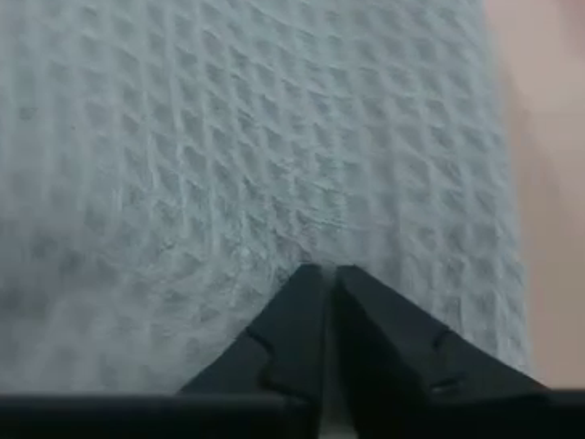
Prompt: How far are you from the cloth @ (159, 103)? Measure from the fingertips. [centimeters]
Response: 5.1

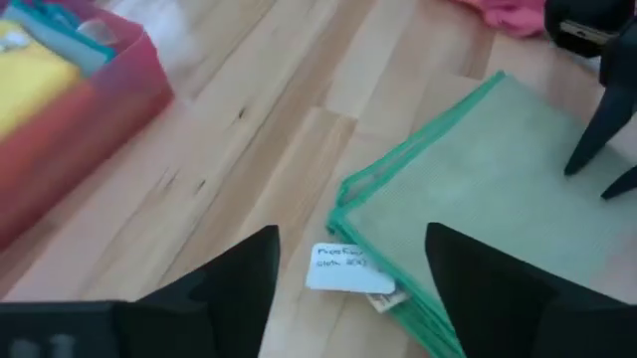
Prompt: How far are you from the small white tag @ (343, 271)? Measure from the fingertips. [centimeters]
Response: 9.1

